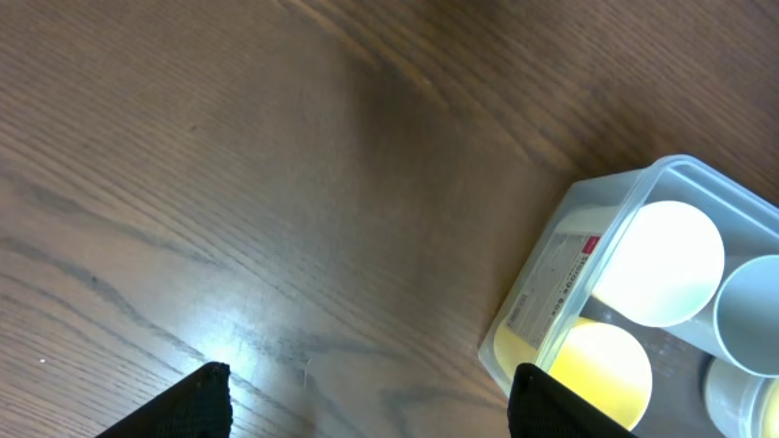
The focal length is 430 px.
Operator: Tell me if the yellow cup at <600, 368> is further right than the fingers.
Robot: yes
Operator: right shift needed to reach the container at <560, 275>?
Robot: yes
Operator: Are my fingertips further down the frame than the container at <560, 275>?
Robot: Yes.
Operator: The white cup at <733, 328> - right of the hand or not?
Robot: yes
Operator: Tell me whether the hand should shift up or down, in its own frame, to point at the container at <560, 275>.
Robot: In the gripper's frame, pointing straight at the container at <560, 275> requires the gripper to move down.
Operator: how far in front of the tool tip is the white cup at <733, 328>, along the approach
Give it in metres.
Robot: Something like 0.143 meters.
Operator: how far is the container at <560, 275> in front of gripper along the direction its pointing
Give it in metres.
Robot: The container at <560, 275> is 0.161 meters ahead.
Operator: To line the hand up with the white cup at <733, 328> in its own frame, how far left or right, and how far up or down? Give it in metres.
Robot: Move the gripper 0.235 meters right and 0.098 meters down.
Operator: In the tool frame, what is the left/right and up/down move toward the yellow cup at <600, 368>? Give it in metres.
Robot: Move 0.144 meters right and 0.112 meters down.
